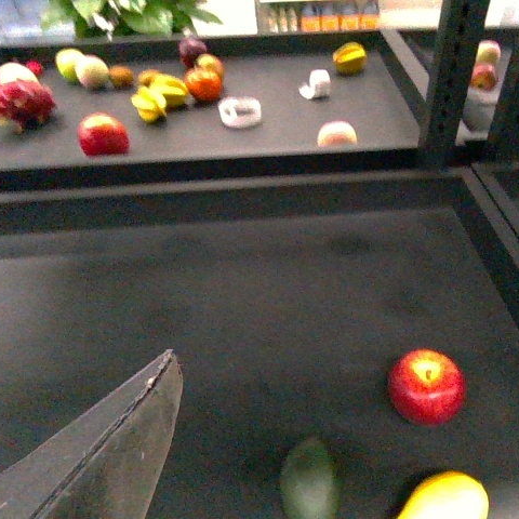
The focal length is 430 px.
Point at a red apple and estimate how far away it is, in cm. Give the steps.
Position in the image: (426, 381)
Opposite edges: (399, 360), (453, 414)
Span in pixels = sqrt((453 - 399)**2 + (414 - 360)**2) = 76 px
True span ~ 7.7 cm
Depth = focal length * true span / span in pixels = 430 * 7.7 / 76 = 43.6 cm
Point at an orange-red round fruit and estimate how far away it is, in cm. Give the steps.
Position in the image: (204, 85)
Opposite edges: (185, 82), (222, 88)
Span in pixels = sqrt((222 - 185)**2 + (88 - 82)**2) = 37 px
True span ~ 8.9 cm
Depth = focal length * true span / span in pixels = 430 * 8.9 / 37 = 103.4 cm
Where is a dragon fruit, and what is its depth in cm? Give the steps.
Position in the image: (20, 102)
Opposite edges: (5, 123), (23, 80)
Span in pixels = sqrt((23 - 5)**2 + (123 - 80)**2) = 47 px
True span ~ 10.8 cm
Depth = focal length * true span / span in pixels = 430 * 10.8 / 47 = 98.8 cm
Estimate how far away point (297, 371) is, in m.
0.53
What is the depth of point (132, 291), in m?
0.62
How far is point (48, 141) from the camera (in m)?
0.94
